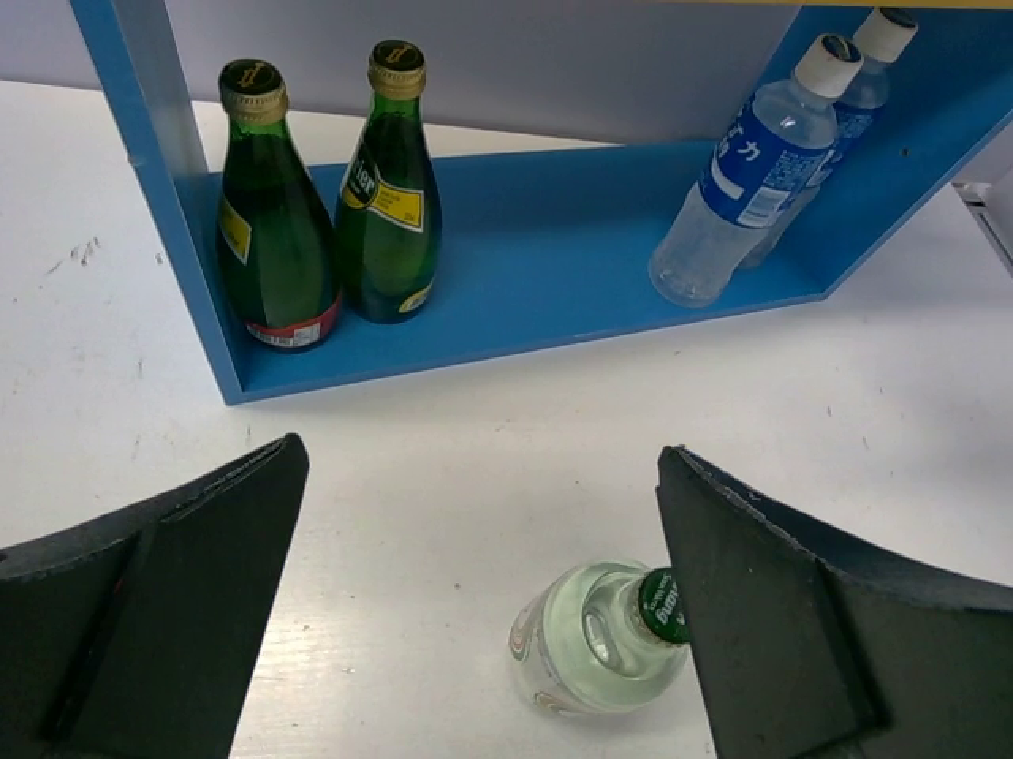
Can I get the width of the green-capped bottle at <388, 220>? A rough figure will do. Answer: About 5cm
